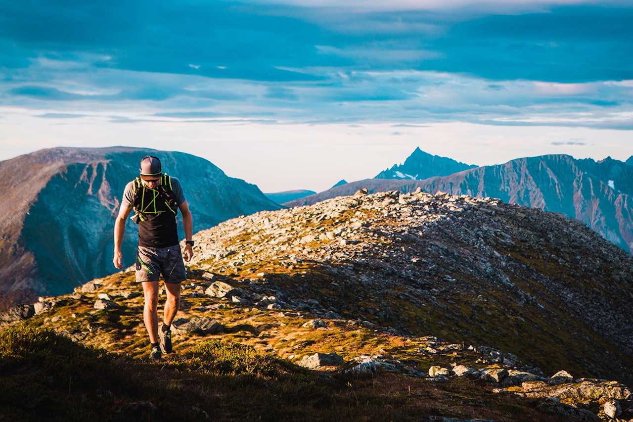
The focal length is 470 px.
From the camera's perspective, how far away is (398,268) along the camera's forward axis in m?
35.2

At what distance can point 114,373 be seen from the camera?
8.82 m

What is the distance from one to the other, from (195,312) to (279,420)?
486 inches

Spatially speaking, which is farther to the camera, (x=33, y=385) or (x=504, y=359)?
(x=504, y=359)

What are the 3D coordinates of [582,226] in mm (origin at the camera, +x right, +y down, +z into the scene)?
(41026, 2438, 73062)

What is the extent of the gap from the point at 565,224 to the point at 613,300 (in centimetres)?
2164

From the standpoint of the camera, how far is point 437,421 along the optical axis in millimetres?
8906

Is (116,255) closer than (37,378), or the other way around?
(37,378)

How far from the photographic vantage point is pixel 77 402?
24.7 feet

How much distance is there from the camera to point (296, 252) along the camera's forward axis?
38.1 metres

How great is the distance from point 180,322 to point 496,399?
38.3 feet

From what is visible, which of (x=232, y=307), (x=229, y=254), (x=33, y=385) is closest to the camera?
(x=33, y=385)

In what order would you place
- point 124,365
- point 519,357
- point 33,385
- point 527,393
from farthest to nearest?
point 519,357
point 527,393
point 124,365
point 33,385

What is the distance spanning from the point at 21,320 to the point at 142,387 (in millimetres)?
14059

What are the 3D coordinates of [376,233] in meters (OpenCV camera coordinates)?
(5.30, 1.96, 41.81)

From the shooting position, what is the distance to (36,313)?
20.2m

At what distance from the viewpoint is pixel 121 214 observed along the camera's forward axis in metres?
12.2

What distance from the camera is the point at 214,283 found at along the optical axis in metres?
23.8

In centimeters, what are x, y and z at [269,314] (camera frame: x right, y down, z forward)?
(-201, 447, 2042)

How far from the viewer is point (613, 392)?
11.5m

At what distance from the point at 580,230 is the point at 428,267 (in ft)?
147

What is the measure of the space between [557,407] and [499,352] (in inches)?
333
